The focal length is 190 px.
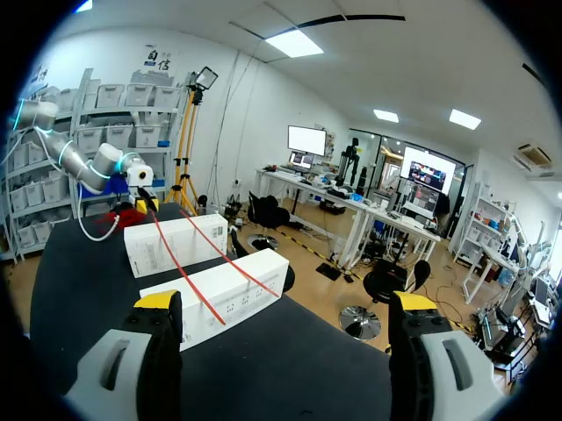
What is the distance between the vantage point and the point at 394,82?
2.011 m

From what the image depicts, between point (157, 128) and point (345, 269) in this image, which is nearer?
point (157, 128)

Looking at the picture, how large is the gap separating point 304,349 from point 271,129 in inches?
135.63

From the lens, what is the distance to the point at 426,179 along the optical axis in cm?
152.1

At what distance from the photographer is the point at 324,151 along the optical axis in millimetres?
2320

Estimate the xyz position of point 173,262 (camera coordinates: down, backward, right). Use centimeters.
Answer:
(12.0, -39.2, -28.1)

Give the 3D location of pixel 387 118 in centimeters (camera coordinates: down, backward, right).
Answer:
(-246.4, -375.6, 261.2)

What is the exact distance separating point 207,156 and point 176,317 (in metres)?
2.777

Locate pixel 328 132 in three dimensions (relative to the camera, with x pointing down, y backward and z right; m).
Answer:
(-2.239, -4.555, 1.163)

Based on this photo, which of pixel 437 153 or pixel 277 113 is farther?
pixel 437 153

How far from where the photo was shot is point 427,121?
2769 mm

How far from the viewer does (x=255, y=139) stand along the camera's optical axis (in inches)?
118.28

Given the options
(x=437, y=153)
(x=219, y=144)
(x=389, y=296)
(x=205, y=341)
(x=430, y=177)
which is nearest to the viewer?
(x=205, y=341)

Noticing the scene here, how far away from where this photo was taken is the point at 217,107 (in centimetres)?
223.9

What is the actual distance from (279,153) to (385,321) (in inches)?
130.44

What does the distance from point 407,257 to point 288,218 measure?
2.115 m

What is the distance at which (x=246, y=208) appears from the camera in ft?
10.183

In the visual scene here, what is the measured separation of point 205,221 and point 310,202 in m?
3.979

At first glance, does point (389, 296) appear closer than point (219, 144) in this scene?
Yes

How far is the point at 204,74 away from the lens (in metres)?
1.283

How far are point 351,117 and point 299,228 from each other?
165.05 inches

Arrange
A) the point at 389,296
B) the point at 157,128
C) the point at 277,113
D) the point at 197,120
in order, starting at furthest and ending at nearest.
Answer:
the point at 277,113, the point at 197,120, the point at 157,128, the point at 389,296

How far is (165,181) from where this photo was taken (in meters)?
1.680
